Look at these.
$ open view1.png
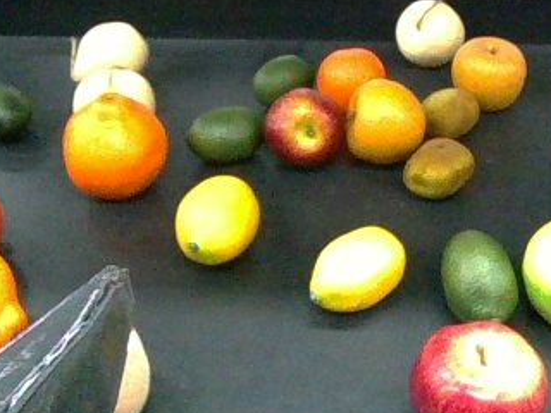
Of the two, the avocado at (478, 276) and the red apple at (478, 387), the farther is the avocado.
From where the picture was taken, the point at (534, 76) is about 85.6 centimetres away.
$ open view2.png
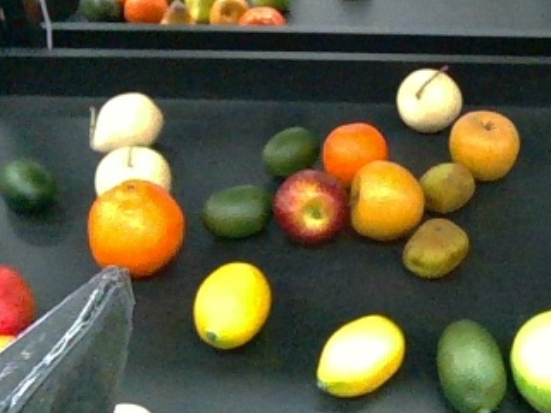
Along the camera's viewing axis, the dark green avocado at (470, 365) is 55.5 centimetres out.
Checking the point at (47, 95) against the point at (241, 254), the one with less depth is the point at (241, 254).
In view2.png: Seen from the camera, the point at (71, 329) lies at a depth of 8.8 centimetres.
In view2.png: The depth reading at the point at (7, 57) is 106.0 centimetres.
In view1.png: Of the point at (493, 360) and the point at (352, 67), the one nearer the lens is the point at (493, 360).
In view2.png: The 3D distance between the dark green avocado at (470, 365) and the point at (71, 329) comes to 51.4 centimetres.
